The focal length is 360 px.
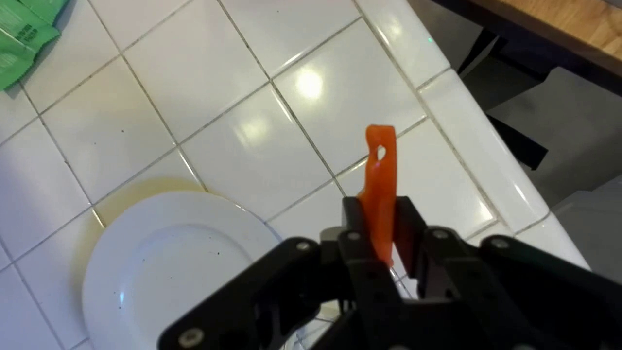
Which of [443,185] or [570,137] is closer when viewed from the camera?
[443,185]

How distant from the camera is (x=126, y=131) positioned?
0.361 metres

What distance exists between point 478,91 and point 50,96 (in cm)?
76.8

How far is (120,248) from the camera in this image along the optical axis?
1.120 feet

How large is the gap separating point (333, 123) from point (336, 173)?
1.83 inches

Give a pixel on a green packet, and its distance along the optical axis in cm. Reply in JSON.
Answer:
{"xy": [24, 39], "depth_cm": 36.0}

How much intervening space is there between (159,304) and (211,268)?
6.4 cm

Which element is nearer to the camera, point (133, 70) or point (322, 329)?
point (322, 329)

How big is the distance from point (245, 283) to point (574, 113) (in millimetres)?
1398

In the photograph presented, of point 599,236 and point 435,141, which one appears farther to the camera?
point 599,236

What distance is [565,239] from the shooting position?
311mm

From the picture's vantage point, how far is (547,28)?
1.425ft

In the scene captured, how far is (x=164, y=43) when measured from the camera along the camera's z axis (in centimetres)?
35.5

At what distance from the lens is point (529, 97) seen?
1.186 meters

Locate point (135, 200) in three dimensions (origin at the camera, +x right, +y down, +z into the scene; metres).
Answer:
(-0.180, 0.023, 0.360)

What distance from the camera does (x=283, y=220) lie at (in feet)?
1.119

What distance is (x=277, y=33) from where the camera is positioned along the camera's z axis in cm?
33.9

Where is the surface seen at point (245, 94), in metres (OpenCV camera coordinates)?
(-0.066, -0.081, 0.344)
